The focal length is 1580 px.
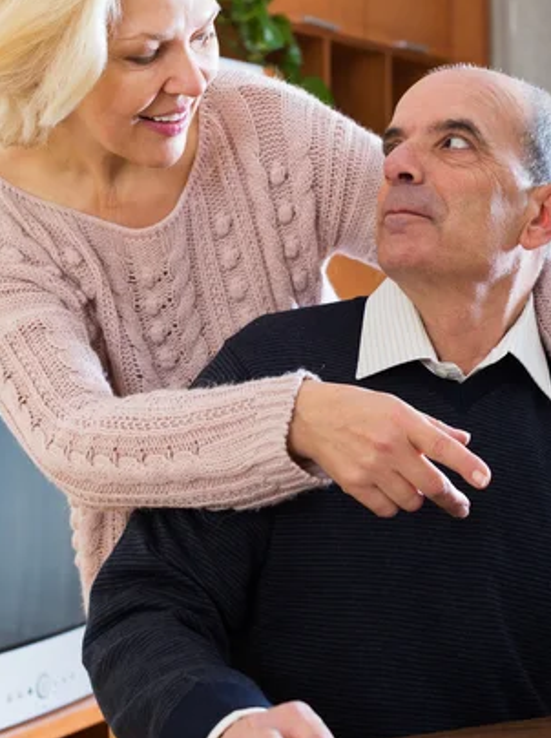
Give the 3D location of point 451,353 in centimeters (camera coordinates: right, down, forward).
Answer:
(19, -2, 171)

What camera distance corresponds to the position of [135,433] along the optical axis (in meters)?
1.50

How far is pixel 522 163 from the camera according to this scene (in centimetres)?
172

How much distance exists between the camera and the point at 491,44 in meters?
5.20

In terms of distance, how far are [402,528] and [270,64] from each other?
111 inches

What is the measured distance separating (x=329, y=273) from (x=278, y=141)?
2290mm

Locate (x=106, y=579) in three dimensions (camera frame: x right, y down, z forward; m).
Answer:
(-0.16, 0.20, 1.49)

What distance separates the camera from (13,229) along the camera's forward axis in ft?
5.86

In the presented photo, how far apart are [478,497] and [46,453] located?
17.2 inches

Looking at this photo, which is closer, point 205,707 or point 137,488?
point 205,707

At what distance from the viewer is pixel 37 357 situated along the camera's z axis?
165cm

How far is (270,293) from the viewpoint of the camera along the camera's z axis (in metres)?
1.91

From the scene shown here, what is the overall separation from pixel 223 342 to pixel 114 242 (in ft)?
0.58

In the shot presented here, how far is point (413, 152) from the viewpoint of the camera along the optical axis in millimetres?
1692

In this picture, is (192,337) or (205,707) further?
(192,337)

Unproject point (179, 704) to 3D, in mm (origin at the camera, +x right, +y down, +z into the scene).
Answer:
(-75, 262, 1242)

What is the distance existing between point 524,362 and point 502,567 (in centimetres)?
23

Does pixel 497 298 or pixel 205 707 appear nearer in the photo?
pixel 205 707

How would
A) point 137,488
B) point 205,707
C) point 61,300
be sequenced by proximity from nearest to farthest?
point 205,707
point 137,488
point 61,300

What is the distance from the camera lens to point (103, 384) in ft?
5.40

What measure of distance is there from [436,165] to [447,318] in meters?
0.17

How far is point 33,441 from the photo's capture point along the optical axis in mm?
1594

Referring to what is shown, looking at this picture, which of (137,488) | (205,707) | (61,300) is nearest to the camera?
(205,707)
